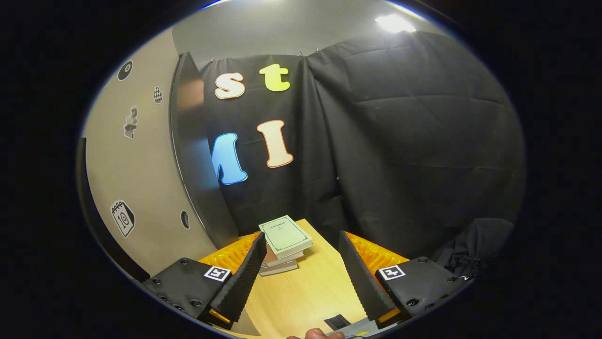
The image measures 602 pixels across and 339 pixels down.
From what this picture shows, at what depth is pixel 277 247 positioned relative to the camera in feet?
1.740

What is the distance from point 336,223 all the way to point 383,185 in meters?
0.458

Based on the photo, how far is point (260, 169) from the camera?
83.6cm

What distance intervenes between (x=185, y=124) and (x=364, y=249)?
1.578 ft

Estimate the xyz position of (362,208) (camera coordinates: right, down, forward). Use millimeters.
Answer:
(344, 231, 790)

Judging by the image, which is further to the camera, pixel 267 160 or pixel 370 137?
pixel 267 160

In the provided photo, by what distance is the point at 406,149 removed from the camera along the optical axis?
56.1 centimetres

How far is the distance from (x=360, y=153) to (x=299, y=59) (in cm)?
95.7

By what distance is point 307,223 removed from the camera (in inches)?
33.56

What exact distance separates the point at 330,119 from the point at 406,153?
1.516 ft

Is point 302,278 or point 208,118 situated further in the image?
point 208,118

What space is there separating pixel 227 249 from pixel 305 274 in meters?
0.587

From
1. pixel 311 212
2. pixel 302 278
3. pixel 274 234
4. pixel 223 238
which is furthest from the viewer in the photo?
pixel 311 212

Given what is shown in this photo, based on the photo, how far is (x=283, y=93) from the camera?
2.805 feet

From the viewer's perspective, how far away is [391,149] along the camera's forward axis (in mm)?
614

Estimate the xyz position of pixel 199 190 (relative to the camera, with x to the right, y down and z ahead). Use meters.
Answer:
(-0.294, 0.058, 0.358)

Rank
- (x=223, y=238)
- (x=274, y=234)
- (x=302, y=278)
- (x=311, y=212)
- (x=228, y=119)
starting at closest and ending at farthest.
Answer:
1. (x=223, y=238)
2. (x=302, y=278)
3. (x=274, y=234)
4. (x=228, y=119)
5. (x=311, y=212)

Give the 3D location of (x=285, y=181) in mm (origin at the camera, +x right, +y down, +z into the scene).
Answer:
(-99, 54, 909)

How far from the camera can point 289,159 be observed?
90.6cm

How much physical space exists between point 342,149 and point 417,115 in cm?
45.7

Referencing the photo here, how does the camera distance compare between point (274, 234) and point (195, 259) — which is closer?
point (195, 259)

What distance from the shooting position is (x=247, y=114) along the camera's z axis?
0.776 metres

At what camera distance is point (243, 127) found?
0.772 m
